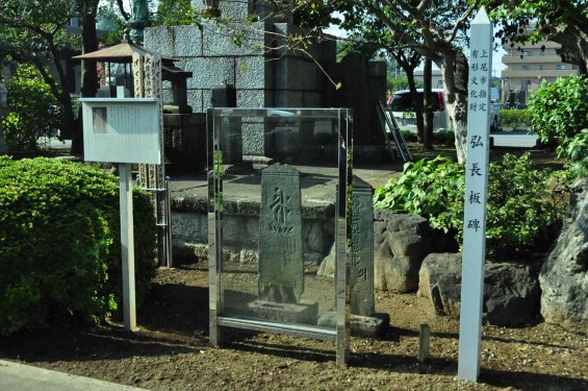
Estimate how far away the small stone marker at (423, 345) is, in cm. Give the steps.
Edges: (425, 323), (422, 362)
Real span across the line of sight ≈ 26.6 cm
Span in pixels = √((425 − 422)² + (362 − 323)²) = 39 px
Focal length ≈ 690 px
Depth = focal length × real span / span in pixels = 690 × 26.6 / 39 = 470.6 cm
